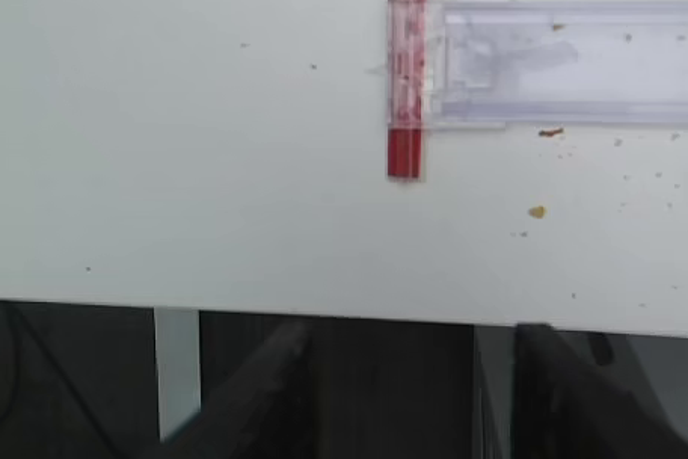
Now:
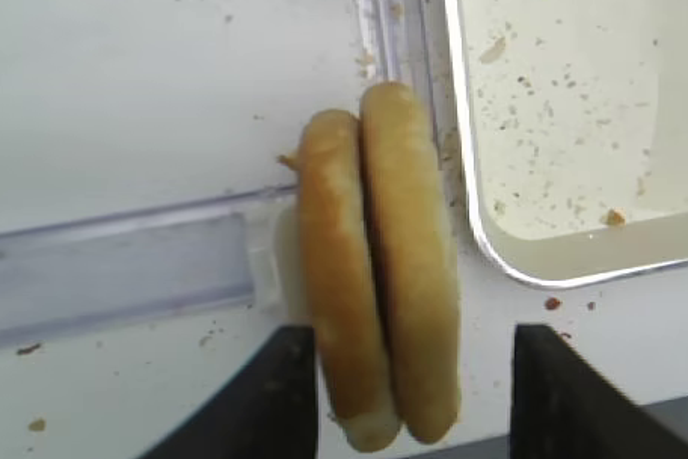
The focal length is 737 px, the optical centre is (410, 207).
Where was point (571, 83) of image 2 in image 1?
out of view
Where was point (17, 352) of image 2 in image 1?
[539, 133]
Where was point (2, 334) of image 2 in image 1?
[534, 110]
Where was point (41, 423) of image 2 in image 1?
[541, 211]
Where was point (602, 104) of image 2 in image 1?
out of view
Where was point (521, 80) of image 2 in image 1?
out of view
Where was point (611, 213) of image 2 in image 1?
out of view
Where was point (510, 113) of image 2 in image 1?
out of view
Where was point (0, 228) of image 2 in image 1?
out of view
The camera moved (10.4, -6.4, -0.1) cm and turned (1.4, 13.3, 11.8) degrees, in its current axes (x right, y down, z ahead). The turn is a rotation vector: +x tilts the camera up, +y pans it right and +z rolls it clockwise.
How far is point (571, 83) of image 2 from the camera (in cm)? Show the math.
Same point in image 1: out of view, so can't triangulate
Depth by eye ≈ 24.7 cm
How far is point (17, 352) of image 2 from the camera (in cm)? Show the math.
Same point in image 1: (539, 133)
Lens distortion: small
With the camera's turn undone = (539, 133) rotated by (-1.4, -13.3, -11.8) degrees = (352, 145)
Shift in x = 352 − 17 = 335 px
Pixels from centre = 352 − 410 = -58 px
Depth = (focal length × move right − pixels from centre × move ahead) ÷ shift = (737 × 10.4 − (-58) × (-0.1)) ÷ 335 = (7664.8 − 5.8) ÷ 335 = 7659 ÷ 335 = 22.9 cm
